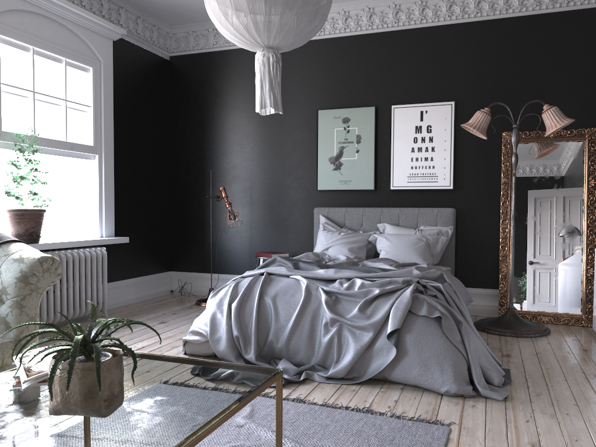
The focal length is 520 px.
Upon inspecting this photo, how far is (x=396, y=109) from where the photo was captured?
21.2 feet

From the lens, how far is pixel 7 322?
337 cm

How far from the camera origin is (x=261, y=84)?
3.12 meters

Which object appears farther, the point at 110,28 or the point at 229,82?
the point at 229,82

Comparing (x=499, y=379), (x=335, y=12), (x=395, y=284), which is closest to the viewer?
(x=499, y=379)

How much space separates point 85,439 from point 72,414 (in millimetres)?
192

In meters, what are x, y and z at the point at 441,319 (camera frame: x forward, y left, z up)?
(3.76, -1.05, -0.62)

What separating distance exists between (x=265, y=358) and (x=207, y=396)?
222 centimetres

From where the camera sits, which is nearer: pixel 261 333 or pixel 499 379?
pixel 499 379

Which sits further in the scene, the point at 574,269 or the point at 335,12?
the point at 335,12

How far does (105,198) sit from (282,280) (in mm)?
2945

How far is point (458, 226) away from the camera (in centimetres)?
631

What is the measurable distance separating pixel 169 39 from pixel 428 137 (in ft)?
13.2

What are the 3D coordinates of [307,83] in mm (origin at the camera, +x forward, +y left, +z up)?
(6911, -129, 2013)

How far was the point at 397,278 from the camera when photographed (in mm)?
4056

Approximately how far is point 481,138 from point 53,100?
4.87 meters

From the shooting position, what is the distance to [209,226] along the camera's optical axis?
7522 mm

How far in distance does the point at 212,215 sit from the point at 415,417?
497cm

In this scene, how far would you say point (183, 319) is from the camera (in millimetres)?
5891

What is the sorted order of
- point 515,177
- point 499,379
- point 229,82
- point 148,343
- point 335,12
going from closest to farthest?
point 499,379 < point 148,343 < point 515,177 < point 335,12 < point 229,82

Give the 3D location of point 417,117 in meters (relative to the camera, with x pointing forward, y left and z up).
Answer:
(6.38, -1.47, 1.44)

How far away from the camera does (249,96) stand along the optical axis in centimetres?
721

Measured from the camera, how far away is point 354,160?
6.68 meters
